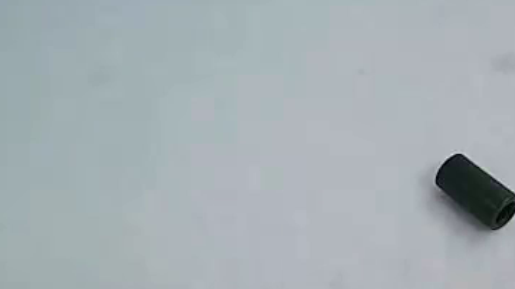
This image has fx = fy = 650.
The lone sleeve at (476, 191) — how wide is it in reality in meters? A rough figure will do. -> 0.02 meters
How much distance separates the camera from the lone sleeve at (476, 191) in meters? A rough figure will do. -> 0.28 meters
